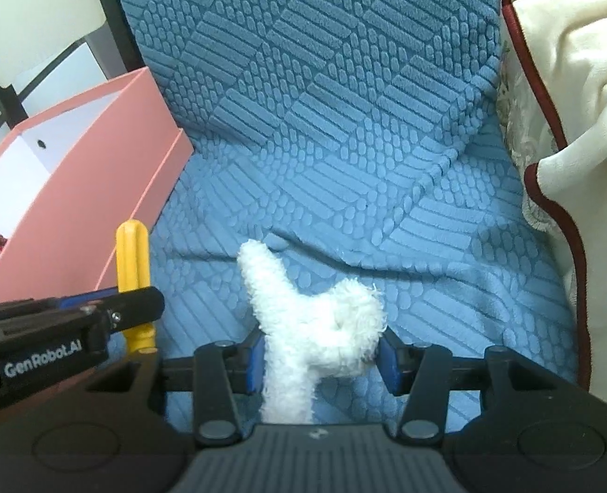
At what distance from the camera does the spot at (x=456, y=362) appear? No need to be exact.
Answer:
8 centimetres
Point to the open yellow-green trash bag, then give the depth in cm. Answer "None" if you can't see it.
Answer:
None
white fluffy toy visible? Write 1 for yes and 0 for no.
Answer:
1
